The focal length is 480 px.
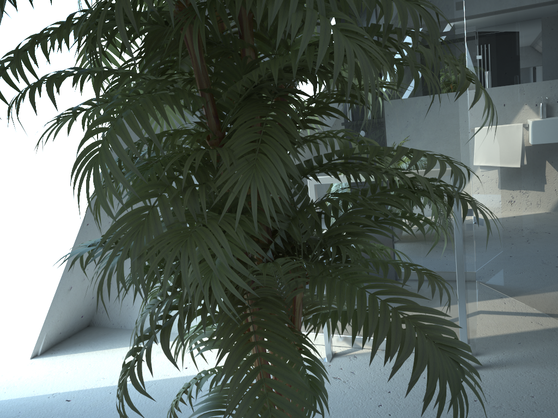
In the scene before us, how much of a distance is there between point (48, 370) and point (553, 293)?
2.59 m

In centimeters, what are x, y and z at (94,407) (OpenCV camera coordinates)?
(-80, 86, 209)

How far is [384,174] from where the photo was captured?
1.10 m

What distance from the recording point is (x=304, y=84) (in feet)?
7.18

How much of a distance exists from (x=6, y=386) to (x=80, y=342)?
0.48 metres

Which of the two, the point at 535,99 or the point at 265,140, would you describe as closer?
the point at 265,140

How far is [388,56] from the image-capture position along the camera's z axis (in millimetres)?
852

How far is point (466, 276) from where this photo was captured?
2.08m

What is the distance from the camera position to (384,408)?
185 centimetres

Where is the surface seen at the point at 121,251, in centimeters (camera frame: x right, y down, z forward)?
(-29, 8, 90)

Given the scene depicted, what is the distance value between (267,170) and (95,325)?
8.66ft

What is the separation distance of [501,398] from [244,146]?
5.23ft

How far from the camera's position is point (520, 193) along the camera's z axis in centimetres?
253

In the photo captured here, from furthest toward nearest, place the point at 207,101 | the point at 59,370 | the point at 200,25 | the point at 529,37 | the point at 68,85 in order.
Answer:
the point at 59,370
the point at 529,37
the point at 68,85
the point at 207,101
the point at 200,25

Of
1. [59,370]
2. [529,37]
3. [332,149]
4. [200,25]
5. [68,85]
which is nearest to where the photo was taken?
[200,25]

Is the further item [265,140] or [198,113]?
[198,113]

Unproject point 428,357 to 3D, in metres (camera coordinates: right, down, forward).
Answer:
(0.24, 0.24, 0.78)

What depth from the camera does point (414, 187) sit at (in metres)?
1.07

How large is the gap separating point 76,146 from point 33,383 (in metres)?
1.19

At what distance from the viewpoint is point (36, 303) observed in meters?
2.53

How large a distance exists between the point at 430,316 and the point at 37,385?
2.22 meters

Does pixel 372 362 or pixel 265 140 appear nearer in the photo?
pixel 265 140

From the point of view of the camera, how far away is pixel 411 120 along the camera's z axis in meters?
2.04
